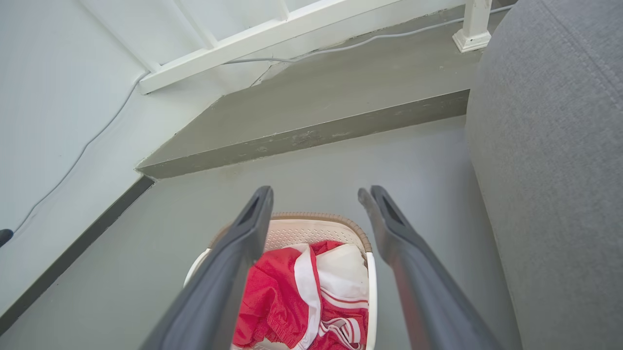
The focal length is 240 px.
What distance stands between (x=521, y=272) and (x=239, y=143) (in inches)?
23.35

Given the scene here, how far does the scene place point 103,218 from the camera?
737 millimetres

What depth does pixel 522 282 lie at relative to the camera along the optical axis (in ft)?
0.73

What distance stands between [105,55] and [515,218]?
854mm

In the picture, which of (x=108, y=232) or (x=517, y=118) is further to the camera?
(x=108, y=232)

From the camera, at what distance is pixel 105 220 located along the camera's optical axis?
74.3 cm

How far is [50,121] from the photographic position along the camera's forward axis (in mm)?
545

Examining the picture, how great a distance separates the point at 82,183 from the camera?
2.155ft

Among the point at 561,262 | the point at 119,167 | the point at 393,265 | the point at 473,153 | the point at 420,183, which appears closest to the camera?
the point at 393,265

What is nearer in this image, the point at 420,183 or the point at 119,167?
the point at 420,183

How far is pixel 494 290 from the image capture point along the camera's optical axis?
33.3 cm

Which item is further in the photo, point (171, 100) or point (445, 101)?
point (171, 100)

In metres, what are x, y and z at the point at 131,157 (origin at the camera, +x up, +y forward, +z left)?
(0.049, 0.711, 0.554)

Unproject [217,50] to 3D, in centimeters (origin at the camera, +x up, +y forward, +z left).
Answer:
(29.0, 54.9, 22.0)

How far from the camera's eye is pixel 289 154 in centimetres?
63.5

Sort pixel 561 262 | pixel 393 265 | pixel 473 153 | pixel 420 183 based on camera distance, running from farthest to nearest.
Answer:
pixel 420 183 → pixel 473 153 → pixel 561 262 → pixel 393 265

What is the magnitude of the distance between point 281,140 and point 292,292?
1.191 feet

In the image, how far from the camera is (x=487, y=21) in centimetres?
47.9

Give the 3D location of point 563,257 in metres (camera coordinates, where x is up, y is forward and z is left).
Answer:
(-0.062, 0.163, -0.185)

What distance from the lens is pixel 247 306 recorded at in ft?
1.22

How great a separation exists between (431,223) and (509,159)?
21.2 cm

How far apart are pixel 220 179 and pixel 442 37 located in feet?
2.27

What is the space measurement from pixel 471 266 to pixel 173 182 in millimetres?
803
